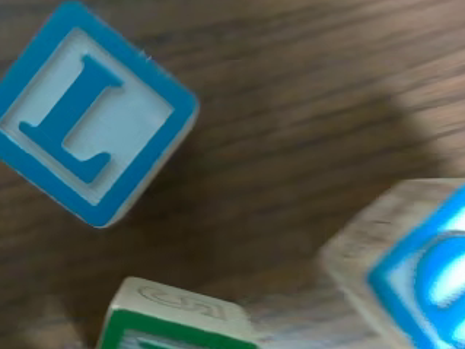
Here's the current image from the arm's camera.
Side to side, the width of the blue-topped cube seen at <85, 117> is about 3 cm.
